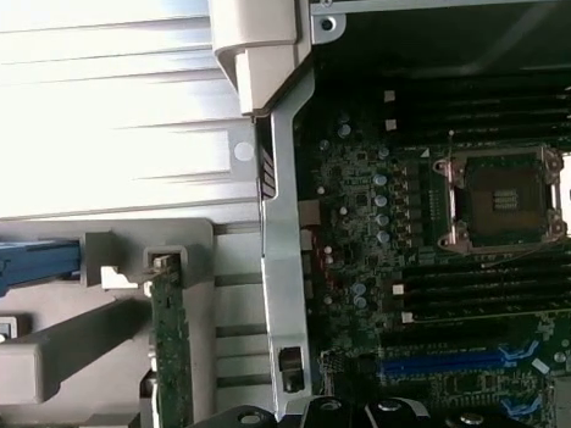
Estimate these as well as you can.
the point at [106, 71]/the blue caddy near [7, 271] farther from lens ... The point at [106, 71]
sensor-to-point at [44, 5] distance ... 386 millimeters
farther from viewpoint the point at [178, 4] vs the point at [293, 99] ... The point at [178, 4]
lens-to-point at [210, 399] distance ... 369 millimeters
camera range to the point at [489, 283] ... 341 millimeters
distance from camera to the point at [33, 383] ... 233 millimeters
